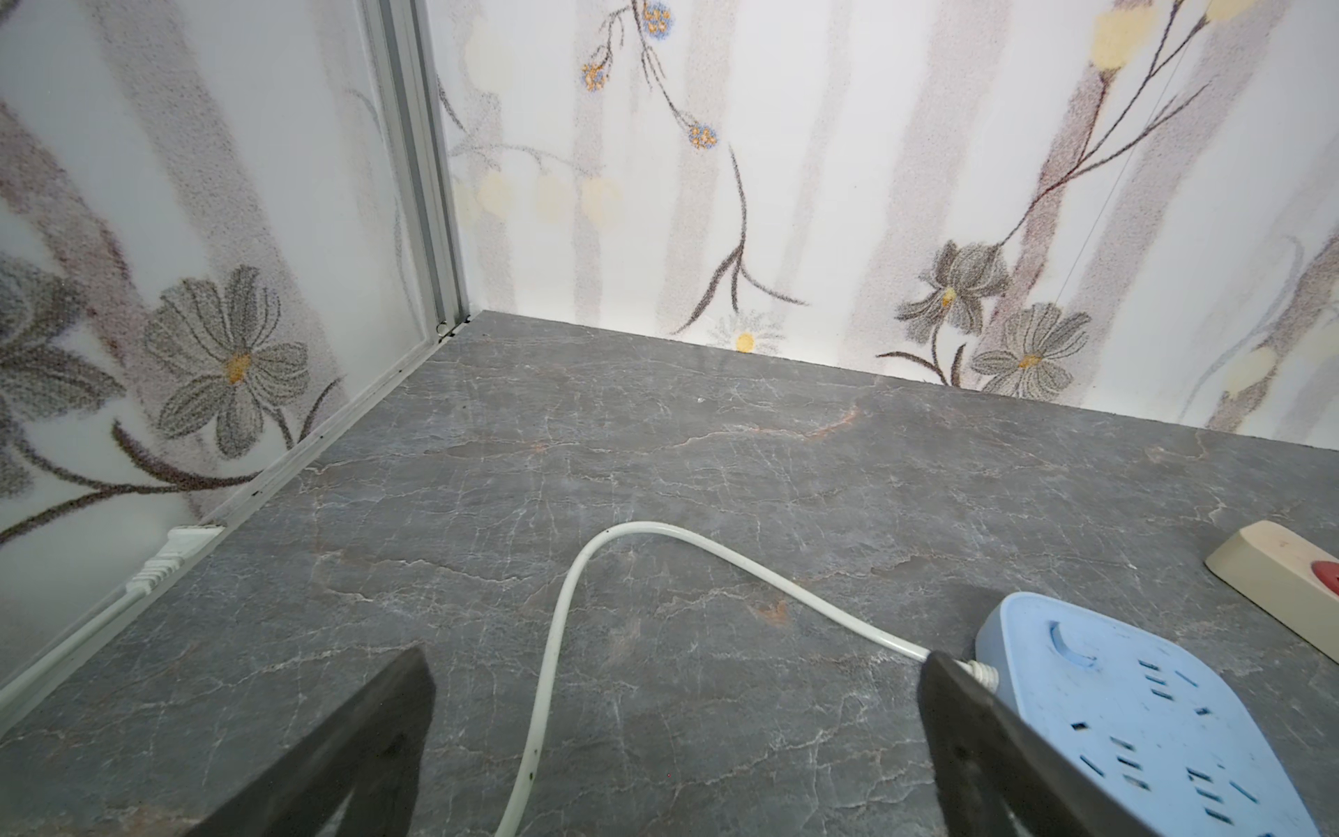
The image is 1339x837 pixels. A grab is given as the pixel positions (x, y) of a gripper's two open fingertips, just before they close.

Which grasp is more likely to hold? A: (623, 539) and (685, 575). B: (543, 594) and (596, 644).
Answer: B

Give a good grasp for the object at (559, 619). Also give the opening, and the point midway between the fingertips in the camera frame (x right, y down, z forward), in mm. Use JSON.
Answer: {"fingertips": [[557, 566], [607, 594]], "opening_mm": 30, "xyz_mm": [-48, 76, 230]}

